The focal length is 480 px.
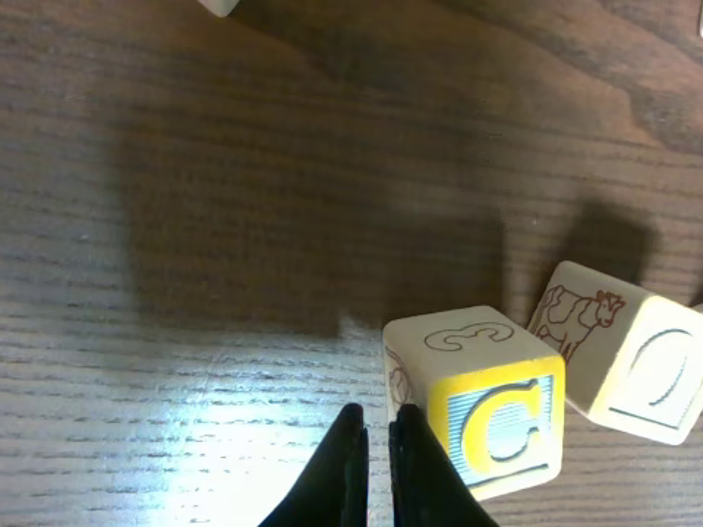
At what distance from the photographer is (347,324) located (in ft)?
0.369

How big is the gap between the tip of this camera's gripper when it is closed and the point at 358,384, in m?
0.022

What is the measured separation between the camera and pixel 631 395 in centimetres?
9.8

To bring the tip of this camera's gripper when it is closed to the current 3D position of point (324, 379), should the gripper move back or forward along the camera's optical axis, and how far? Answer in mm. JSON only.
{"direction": "forward", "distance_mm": 20}

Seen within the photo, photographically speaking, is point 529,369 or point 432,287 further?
point 432,287

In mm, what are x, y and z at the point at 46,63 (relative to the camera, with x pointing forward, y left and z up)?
(88, 55, 36)

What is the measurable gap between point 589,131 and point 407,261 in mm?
56

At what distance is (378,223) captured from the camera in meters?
0.108

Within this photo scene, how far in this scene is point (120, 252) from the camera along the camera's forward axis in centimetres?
9.8

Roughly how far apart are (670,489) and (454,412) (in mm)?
118

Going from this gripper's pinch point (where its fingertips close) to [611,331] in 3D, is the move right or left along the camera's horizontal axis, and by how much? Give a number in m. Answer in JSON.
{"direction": "right", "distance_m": 0.051}

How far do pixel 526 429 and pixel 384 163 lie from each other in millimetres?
63

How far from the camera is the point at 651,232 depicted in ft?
0.410

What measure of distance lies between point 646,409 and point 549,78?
0.078 m

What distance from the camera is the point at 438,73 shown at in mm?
103

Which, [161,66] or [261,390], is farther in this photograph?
[261,390]

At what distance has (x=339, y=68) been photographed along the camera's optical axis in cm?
9.9

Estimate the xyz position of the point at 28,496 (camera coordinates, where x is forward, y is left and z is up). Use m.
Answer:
(0.107, 0.070, -0.051)

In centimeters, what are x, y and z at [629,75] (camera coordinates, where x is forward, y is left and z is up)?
(11.3, -6.8, 4.6)

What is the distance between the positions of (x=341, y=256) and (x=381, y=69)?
4.1 centimetres

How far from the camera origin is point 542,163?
113 millimetres

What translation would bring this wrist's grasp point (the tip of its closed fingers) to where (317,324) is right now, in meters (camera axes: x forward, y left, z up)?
(0.016, 0.012, 0.020)

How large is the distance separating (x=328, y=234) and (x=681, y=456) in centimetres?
13.9

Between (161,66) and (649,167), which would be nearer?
(161,66)

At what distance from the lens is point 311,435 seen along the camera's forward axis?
11.8 centimetres
